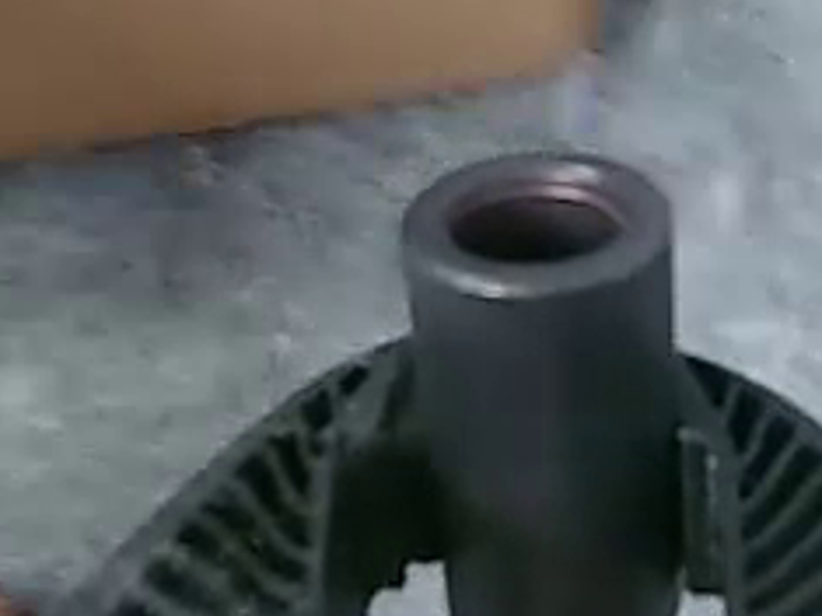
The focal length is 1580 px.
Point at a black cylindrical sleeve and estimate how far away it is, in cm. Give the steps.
Location: (543, 523)
Edge pixels: (414, 423), (680, 407)
Apparent size = sqrt((680 - 414)**2 + (423 - 407)**2) = 266 px
Real size ~ 2.0 cm
Distance from the camera = focal length * real size / apparent size = 1580 * 2.0 / 266 = 11.9 cm
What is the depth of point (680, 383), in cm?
12.5
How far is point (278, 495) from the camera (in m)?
0.11
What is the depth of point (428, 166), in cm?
27.6
